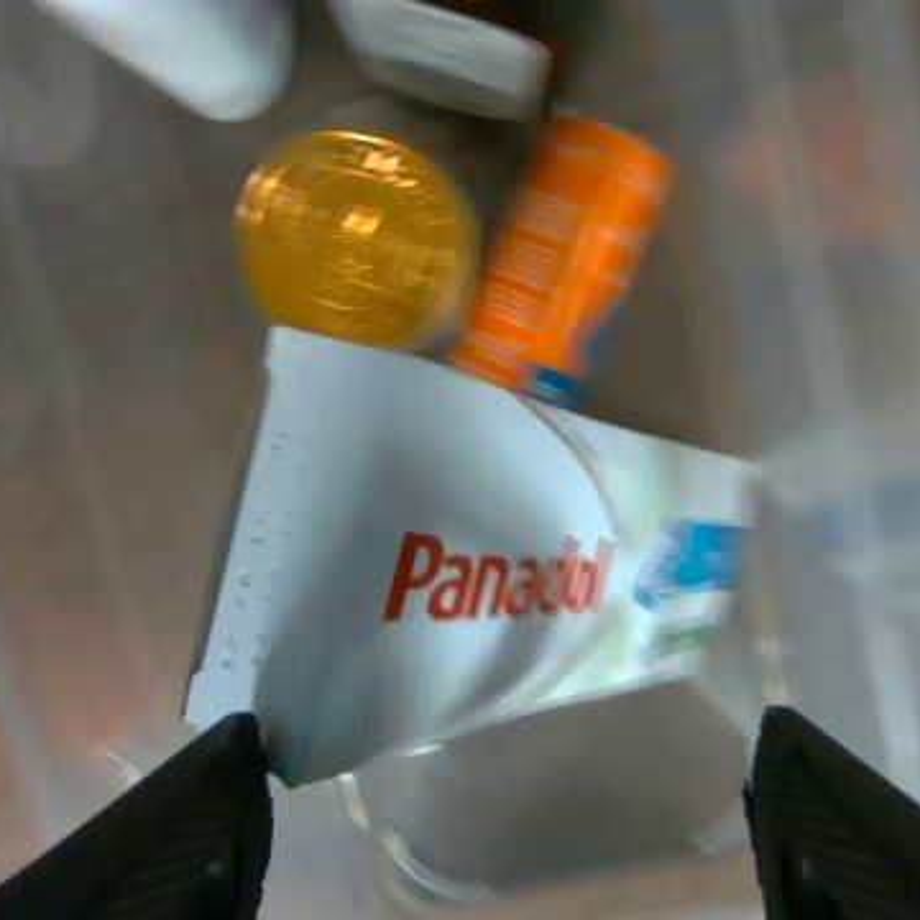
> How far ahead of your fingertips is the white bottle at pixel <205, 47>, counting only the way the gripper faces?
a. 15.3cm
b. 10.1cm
b
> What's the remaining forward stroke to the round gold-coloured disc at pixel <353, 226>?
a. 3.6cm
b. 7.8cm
b
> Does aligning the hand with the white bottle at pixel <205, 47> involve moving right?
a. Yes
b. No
b
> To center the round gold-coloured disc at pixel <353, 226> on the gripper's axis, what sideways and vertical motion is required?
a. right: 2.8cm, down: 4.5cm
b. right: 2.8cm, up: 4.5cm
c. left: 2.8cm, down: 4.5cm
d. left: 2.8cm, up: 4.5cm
d
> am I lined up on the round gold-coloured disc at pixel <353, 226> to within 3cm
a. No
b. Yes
a
